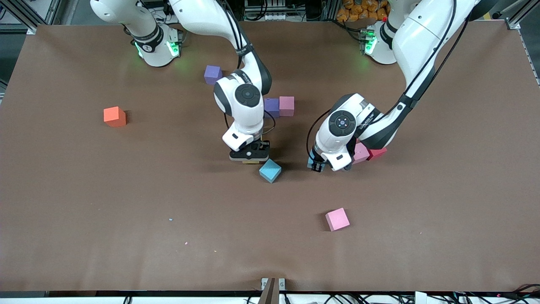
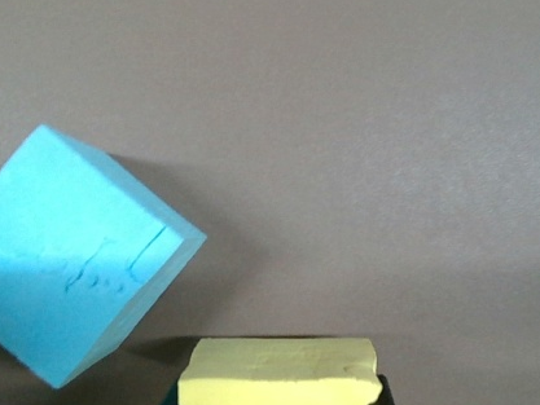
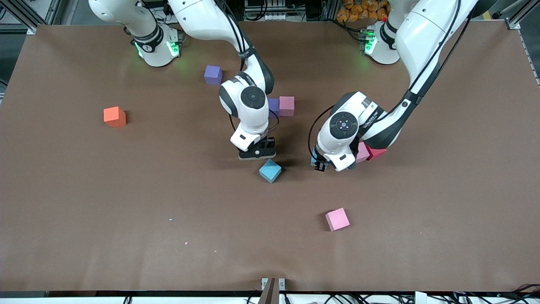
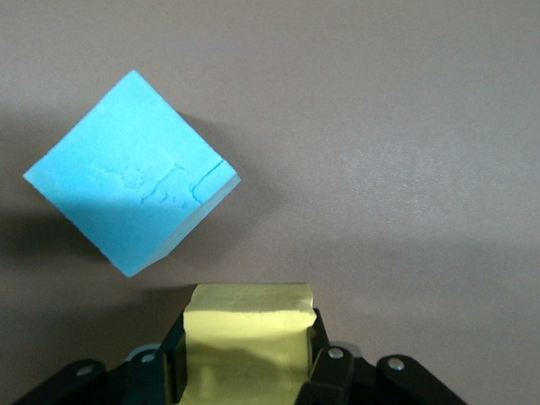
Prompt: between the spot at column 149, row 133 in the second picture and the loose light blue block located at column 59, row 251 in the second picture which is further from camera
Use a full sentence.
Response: In terms of distance to the camera, between the spot at column 149, row 133 in the second picture and the loose light blue block located at column 59, row 251 in the second picture the larger belongs to the spot at column 149, row 133 in the second picture.

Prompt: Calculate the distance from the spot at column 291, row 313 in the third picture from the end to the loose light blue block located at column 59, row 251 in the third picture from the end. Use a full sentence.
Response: Measured in 3D, the distance from the spot at column 291, row 313 in the third picture from the end to the loose light blue block located at column 59, row 251 in the third picture from the end is 10.0 cm.

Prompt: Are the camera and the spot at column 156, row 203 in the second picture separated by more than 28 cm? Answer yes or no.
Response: no

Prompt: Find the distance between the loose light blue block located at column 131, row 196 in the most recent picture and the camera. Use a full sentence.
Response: From where the picture was taken, the loose light blue block located at column 131, row 196 in the most recent picture is about 13.1 cm away.

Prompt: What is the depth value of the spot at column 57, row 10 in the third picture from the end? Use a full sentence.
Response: The range from the camera to the spot at column 57, row 10 in the third picture from the end is 22.8 cm.

